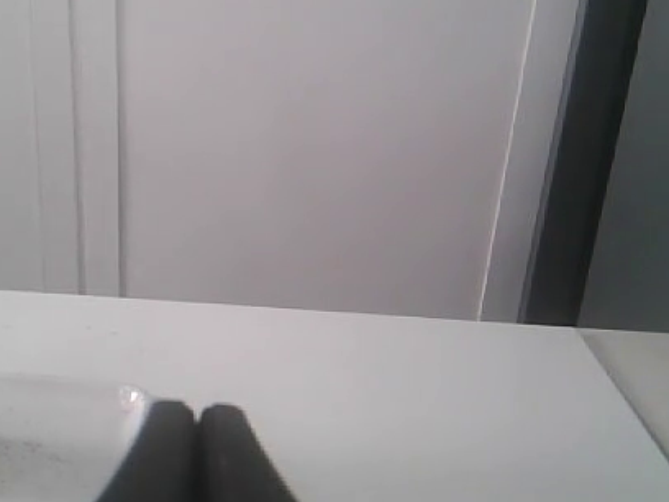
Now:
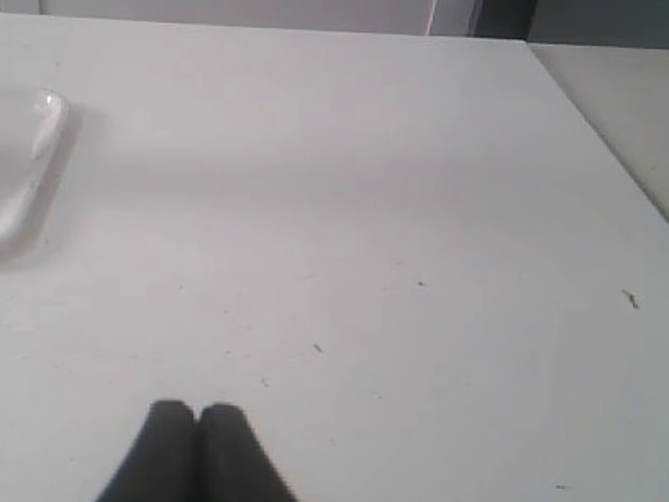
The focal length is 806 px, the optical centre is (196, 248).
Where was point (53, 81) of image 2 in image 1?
[133, 370]
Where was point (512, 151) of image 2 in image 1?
[569, 457]
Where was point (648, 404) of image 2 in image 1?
out of view
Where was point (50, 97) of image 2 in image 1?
[134, 393]
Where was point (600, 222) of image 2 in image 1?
out of view
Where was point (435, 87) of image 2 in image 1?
[490, 381]
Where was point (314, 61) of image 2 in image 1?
[373, 349]
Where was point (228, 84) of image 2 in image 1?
[295, 375]
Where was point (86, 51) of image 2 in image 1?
[165, 339]
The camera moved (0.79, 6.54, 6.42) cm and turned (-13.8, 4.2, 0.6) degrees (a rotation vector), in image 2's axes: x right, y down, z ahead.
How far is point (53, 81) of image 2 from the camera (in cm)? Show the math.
Match in image 1: (133, 370)
Lens distortion: small
With the camera's turn undone = (133, 370) rotated by (13.8, -4.2, -0.6) degrees = (74, 176)
Shift in y = 176 - 81 = 95 px
Pixels from centre = 176 - 248 = -72 px
Depth = (focal length · move down - pixels from centre · move ahead) / shift = (806 · 6.54 - (-72) · 6.42) / 95 = (5271.24 - (-462.24)) / 95 = 5733.48 / 95 = 60.4 cm
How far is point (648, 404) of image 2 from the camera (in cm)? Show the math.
Match in image 1: out of view, so can't triangulate
Estimated depth ≈ 35.2 cm
